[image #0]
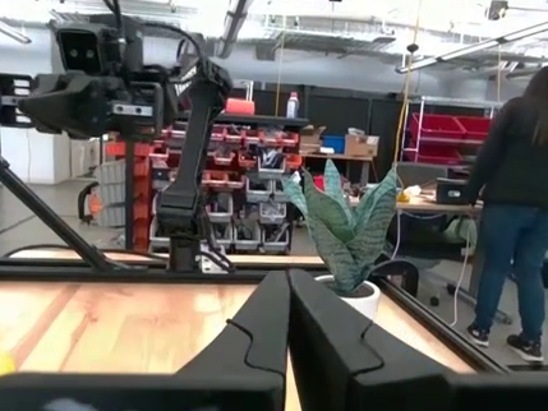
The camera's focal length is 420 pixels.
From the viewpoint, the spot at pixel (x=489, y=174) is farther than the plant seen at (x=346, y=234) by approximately 5.5 feet.
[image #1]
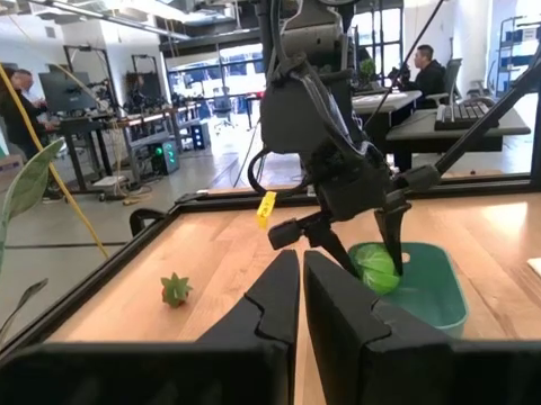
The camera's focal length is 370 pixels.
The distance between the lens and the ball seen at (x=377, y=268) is 1.2 feet.
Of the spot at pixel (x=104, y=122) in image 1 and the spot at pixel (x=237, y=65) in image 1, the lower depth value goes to the spot at pixel (x=104, y=122) in image 1.
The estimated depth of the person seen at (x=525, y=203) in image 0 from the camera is 6.9 feet.
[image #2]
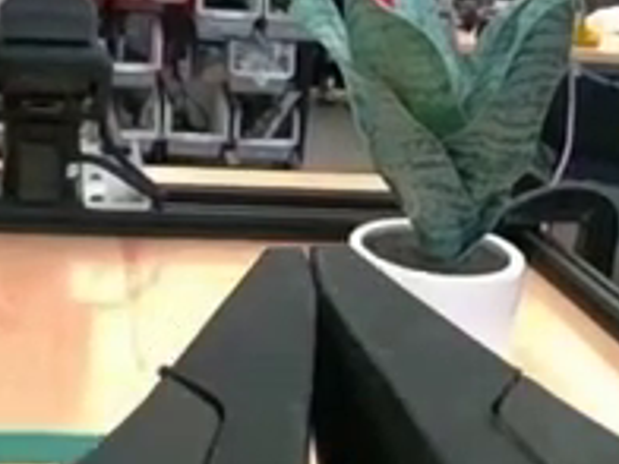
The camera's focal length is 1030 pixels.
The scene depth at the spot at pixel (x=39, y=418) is 1.6 feet.
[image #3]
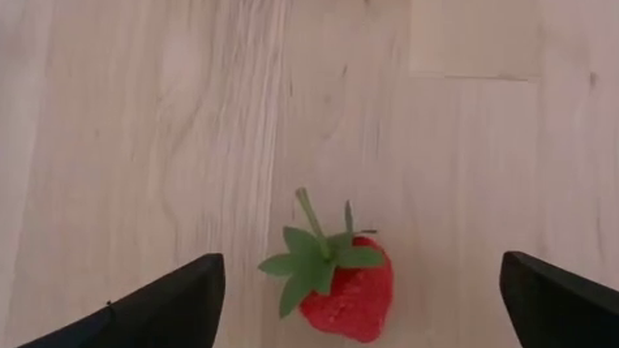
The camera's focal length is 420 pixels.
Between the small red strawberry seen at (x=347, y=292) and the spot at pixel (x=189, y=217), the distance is 0.2 feet.
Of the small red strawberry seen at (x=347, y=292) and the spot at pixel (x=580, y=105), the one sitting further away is the spot at pixel (x=580, y=105).
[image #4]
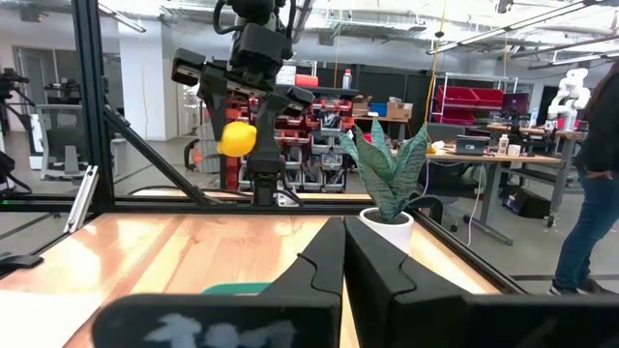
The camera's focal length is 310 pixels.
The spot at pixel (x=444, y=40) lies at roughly 16.1 feet from the camera.
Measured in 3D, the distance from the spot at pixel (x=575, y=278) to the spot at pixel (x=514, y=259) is 1.6 feet.
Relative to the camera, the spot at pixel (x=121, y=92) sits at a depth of 16.7 feet.
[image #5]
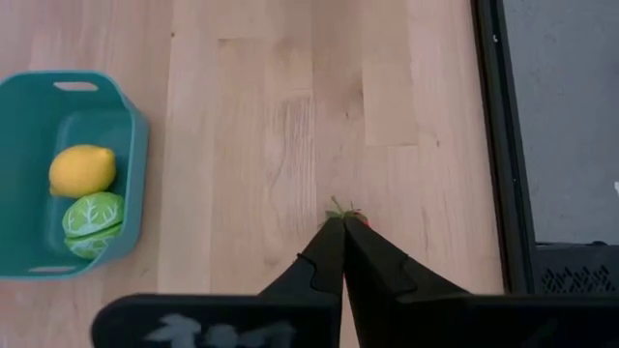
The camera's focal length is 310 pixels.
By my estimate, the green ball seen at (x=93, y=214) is 0.8 feet from the camera.
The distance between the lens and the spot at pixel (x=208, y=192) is 0.9 feet.
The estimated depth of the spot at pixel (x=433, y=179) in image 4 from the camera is 9.4 feet.
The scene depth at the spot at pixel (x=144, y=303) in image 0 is 2.1 feet.
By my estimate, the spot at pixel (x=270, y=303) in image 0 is 0.3 feet from the camera.
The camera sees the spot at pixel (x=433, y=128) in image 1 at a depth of 3.5 feet.
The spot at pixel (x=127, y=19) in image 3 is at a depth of 0.6 feet.
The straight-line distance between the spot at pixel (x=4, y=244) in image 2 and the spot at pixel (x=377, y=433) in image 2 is 2.2 feet.
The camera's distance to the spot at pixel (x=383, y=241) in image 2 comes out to 1.9 feet.
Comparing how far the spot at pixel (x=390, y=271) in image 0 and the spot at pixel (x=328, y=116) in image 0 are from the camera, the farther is the spot at pixel (x=328, y=116) in image 0.
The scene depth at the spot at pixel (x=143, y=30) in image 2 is 7.7 feet.
